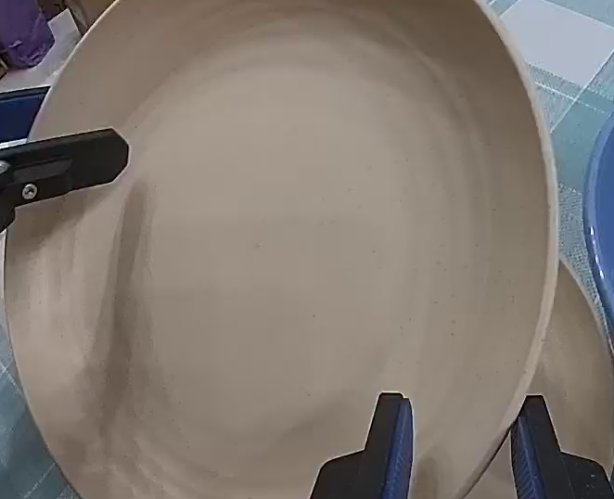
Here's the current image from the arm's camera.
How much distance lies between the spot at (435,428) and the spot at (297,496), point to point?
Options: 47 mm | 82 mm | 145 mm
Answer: 47 mm
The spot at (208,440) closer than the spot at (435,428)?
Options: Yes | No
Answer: No
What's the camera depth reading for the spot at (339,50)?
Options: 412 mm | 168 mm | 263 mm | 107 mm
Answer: 168 mm
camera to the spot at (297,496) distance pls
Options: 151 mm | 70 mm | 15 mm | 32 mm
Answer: 151 mm
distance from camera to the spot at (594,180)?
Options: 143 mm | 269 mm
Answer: 143 mm
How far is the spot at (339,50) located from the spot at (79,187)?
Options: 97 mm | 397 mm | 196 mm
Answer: 97 mm
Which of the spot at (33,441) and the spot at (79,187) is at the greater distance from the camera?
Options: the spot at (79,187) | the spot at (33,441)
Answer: the spot at (33,441)
